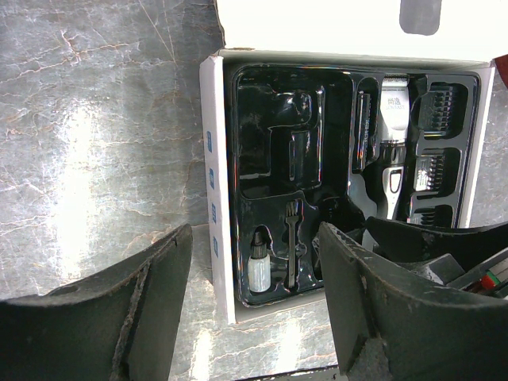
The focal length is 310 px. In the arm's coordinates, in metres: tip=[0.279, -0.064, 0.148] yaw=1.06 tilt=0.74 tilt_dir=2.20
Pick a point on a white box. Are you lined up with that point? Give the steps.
White box: at (359, 32)
Going straight down, the gripper lands at: (211, 191)
Error right in the picture ~ 0.111 m
Error up in the picture ~ 0.116 m
Picture right, in the arm's axes = (cos(yaw), sin(yaw)) = (cos(1.06), sin(1.06)) = (0.489, 0.872)
Picture up, in the arm's axes = (-sin(yaw), cos(yaw)) = (-0.872, 0.489)
Move = error right * picture right + error up * picture up = 0.111 * (0.489, 0.872) + 0.116 * (-0.872, 0.489) = (-0.047, 0.154) m
New position = tip + move = (0.279, -0.064) + (-0.047, 0.154) = (0.232, 0.090) m
Distance to move = sqrt((-0.047)**2 + 0.154**2) = 0.161 m
Lined up (within 0.02 m)? 0.161 >= 0.02, so no
